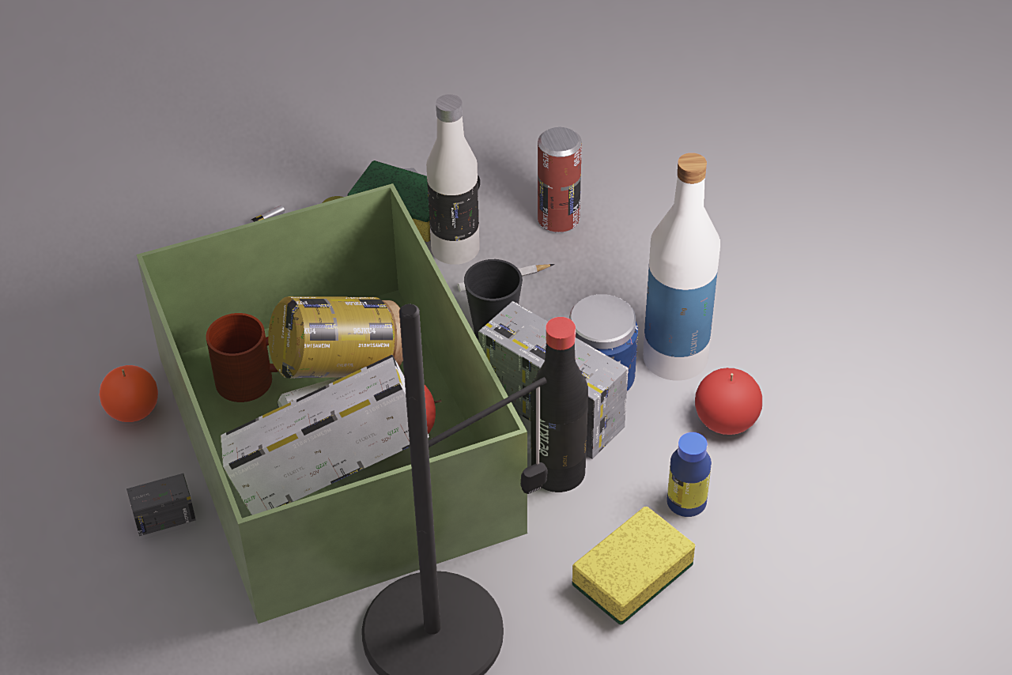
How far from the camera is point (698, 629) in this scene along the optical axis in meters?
1.823

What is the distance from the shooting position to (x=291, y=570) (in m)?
1.793

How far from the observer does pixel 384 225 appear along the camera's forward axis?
6.796ft

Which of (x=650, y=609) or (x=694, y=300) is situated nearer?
(x=650, y=609)

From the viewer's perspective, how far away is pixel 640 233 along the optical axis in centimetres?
222.2

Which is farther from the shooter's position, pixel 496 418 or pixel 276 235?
pixel 276 235

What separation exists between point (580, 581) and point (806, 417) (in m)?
0.354

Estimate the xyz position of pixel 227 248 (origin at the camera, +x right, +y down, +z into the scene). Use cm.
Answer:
(-31.3, -10.0, 200.2)

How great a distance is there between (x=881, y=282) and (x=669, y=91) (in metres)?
0.434

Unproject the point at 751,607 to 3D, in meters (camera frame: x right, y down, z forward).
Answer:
(0.254, 0.279, 1.841)

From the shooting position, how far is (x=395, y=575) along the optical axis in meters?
1.868

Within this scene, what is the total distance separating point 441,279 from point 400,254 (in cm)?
16.7

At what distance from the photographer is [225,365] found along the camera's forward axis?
199.2 centimetres

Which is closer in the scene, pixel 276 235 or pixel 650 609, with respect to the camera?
pixel 650 609

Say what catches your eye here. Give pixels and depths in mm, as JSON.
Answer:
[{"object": "box", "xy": [319, 438], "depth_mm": 1783}, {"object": "bottle", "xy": [689, 476], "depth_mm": 1871}]

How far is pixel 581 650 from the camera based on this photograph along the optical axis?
5.932 ft

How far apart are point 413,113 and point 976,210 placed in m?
0.742

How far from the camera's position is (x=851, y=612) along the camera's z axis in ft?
6.023
